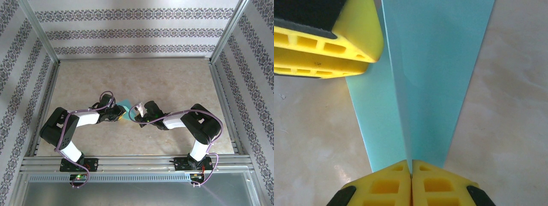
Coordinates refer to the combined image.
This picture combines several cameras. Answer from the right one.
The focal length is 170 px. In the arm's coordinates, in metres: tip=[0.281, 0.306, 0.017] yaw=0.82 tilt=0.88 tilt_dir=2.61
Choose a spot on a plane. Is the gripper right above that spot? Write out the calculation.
Plane: at (437, 76)
Spot straight below the gripper: (414, 169)
Offset right in the image ~ 0.018 m
Offset up in the image ~ 0.058 m
Image right, in the arm's axes = (cos(yaw), sin(yaw)) = (cos(0.82), sin(0.82)) = (0.682, 0.731)
Image up, in the arm's axes = (-sin(yaw), cos(yaw)) = (-0.731, 0.682)
Move = offset right * image right + offset up * image up = 0.018 * (0.682, 0.731) + 0.058 * (-0.731, 0.682) = (-0.030, 0.053) m
Target = tip + move = (0.281, 0.306) + (-0.030, 0.053) = (0.251, 0.359) m
Length of the move = sqrt((-0.030)**2 + 0.053**2) = 0.061 m
Lined up (within 0.02 m)? 0.061 >= 0.02, so no
